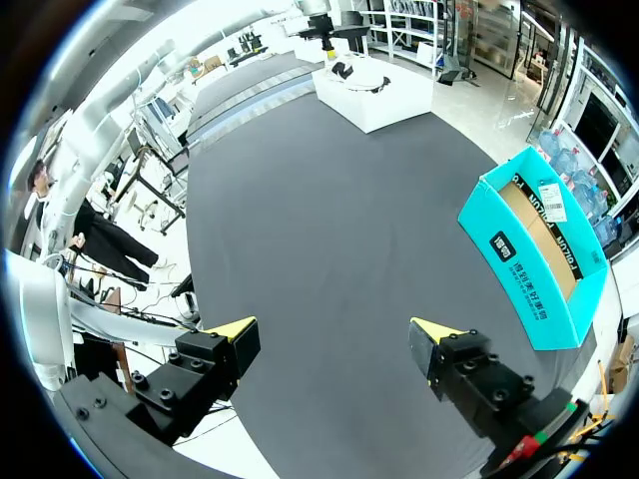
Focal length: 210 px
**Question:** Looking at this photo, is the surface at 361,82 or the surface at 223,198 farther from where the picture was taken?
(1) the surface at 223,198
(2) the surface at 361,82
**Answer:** 1

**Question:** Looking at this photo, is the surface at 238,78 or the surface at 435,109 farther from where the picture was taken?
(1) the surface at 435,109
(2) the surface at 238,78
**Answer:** 1

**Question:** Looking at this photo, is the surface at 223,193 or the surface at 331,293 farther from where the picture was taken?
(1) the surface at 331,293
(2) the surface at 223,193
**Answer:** 2

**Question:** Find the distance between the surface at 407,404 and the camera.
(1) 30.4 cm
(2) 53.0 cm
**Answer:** 1

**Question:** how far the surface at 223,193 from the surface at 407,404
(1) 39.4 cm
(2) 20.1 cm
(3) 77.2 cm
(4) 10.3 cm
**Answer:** 3

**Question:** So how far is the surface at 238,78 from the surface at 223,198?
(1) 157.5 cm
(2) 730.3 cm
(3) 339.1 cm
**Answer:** 1

